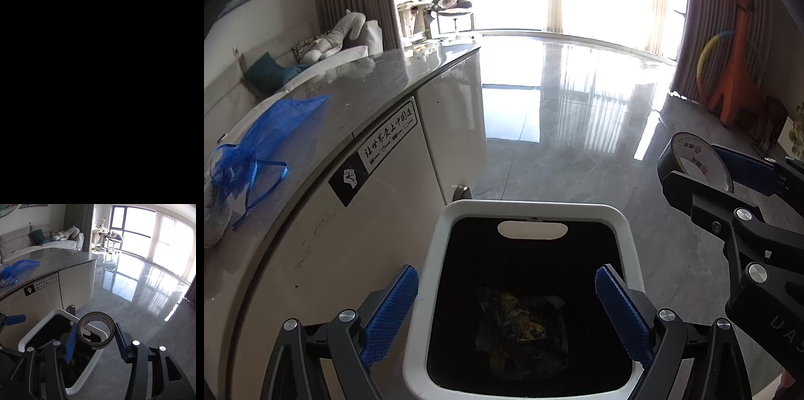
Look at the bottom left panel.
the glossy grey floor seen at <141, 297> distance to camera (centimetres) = 96.6
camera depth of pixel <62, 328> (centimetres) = 33.7
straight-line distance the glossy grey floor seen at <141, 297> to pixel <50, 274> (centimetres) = 96.3
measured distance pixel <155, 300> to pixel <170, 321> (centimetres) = 33.0
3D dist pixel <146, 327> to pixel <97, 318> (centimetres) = 65.8
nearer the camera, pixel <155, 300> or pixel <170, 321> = pixel <170, 321>
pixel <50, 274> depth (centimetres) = 25.0
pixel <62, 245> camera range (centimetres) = 142.6
